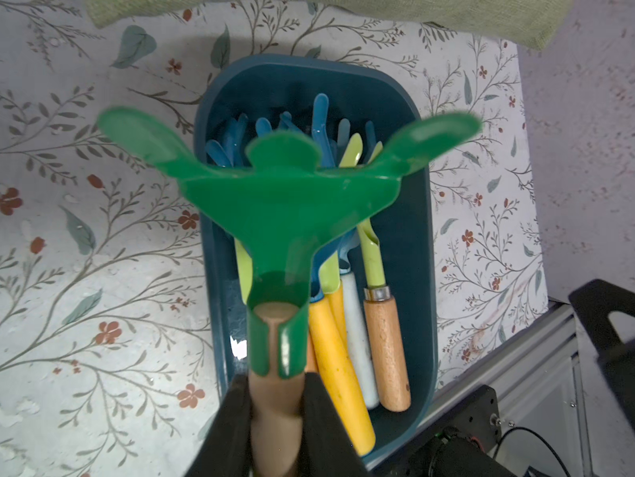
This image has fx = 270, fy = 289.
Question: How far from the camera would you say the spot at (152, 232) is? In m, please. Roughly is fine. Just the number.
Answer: 0.17

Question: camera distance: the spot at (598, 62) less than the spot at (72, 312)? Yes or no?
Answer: No.

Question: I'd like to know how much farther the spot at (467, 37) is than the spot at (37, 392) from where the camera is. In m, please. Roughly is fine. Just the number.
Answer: 0.18

